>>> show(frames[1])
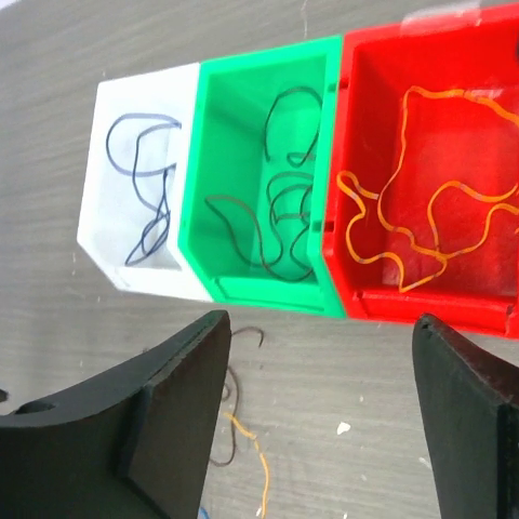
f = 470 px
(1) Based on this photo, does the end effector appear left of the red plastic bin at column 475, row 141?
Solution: Yes.
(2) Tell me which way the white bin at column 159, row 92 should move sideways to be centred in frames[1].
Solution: right
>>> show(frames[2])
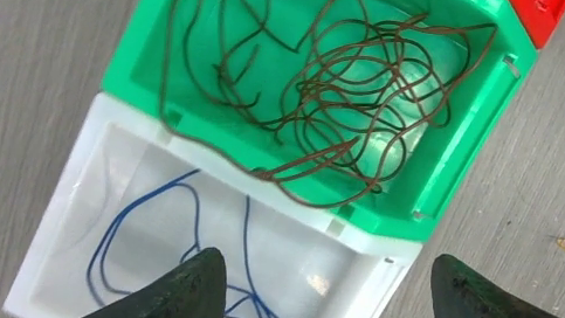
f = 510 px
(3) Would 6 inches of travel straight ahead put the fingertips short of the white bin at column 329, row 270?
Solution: No.
